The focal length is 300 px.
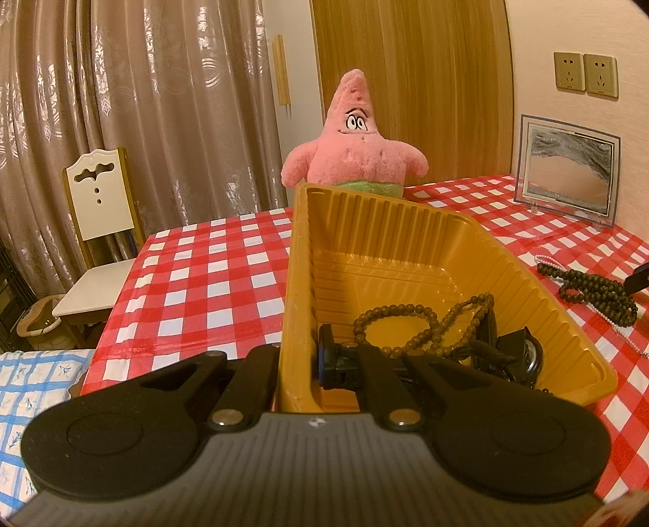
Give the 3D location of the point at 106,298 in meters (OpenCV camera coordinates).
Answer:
(-0.806, 0.155, 0.945)

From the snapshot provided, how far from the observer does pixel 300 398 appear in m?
0.084

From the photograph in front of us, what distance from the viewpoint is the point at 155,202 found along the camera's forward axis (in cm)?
125.9

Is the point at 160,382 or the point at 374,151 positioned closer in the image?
the point at 160,382

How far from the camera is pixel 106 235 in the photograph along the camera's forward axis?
1219 mm

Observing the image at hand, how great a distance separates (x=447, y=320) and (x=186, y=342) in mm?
239

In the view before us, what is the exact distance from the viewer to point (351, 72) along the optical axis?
43.0 centimetres

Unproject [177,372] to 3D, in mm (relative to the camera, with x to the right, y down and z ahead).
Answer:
(-39, 32, 74)

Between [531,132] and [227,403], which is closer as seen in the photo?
[227,403]

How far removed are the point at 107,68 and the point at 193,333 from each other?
4.507ft

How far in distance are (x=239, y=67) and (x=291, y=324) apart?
134.1 centimetres

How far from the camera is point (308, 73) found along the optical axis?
0.533 meters

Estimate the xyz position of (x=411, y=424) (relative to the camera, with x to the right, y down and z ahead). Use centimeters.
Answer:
(2.0, 3.6, 5.6)

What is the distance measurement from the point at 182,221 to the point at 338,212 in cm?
123.4

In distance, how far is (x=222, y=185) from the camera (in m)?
1.317

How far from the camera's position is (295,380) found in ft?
0.295

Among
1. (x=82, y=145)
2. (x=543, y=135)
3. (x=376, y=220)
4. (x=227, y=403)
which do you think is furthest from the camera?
(x=82, y=145)

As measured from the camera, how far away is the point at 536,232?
38.5cm

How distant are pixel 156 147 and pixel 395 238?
4.133ft

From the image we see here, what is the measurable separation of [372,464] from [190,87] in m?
1.426

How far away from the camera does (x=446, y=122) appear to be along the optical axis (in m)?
0.565

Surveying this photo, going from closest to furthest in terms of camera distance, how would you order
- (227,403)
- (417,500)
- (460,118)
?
1. (417,500)
2. (227,403)
3. (460,118)

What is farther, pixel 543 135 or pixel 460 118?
pixel 460 118
